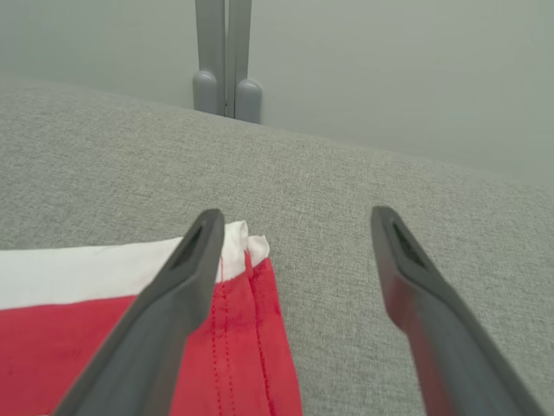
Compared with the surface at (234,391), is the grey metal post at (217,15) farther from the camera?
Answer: Yep.
